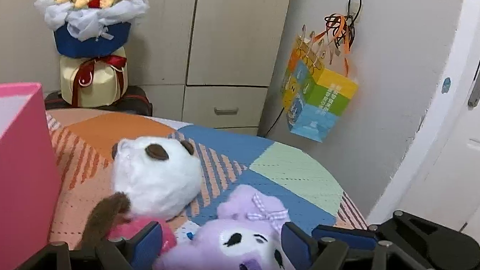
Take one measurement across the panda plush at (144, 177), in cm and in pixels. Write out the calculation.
True size ≈ 7.5 cm
Endpoints: (112, 177), (202, 178)
Size in pixels = √((202 - 112)² + (178 - 177)²) = 90 px
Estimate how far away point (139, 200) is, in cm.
18.4
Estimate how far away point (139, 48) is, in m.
0.767
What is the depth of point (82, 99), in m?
0.597
